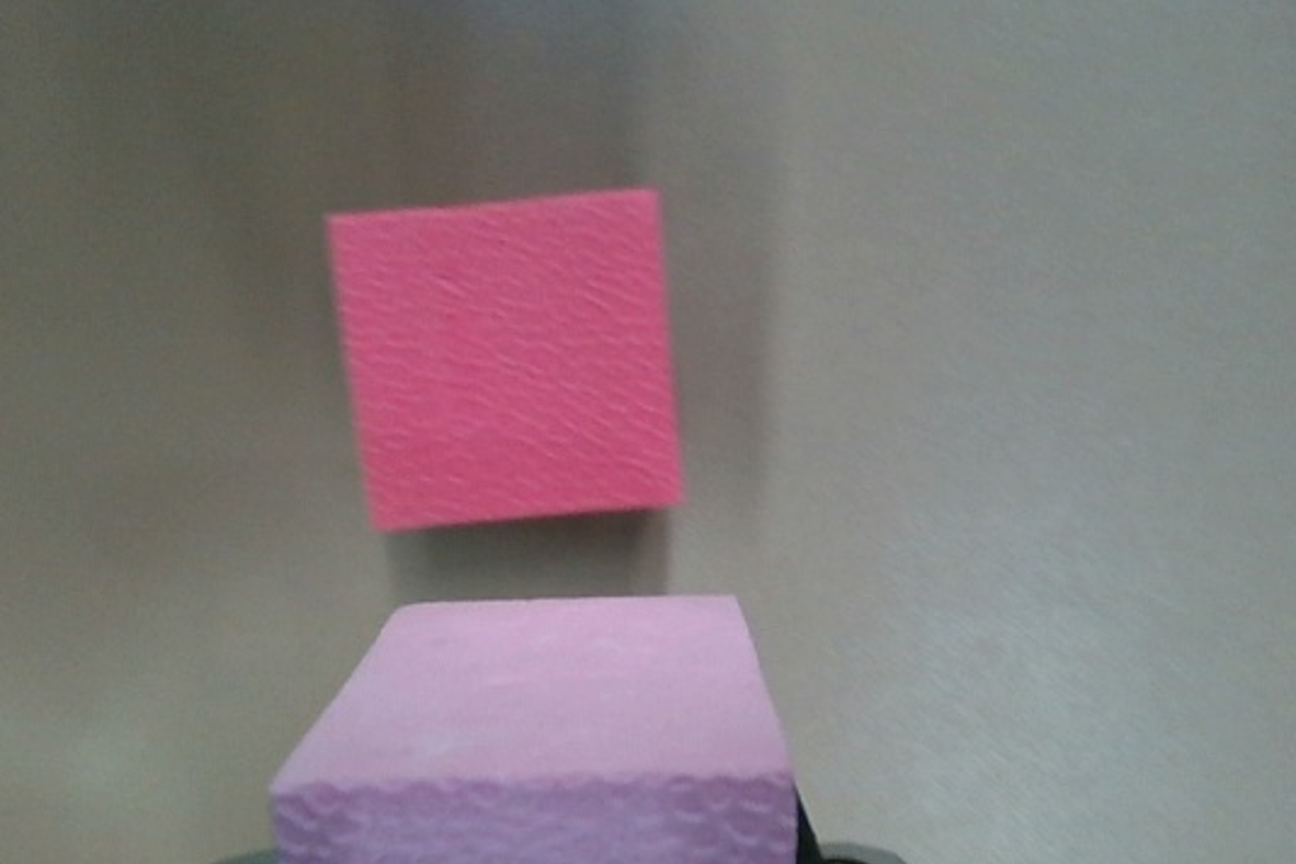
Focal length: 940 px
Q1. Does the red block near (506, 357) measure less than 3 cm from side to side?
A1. nope

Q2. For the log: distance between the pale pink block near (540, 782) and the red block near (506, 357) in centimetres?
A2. ~8.8 cm

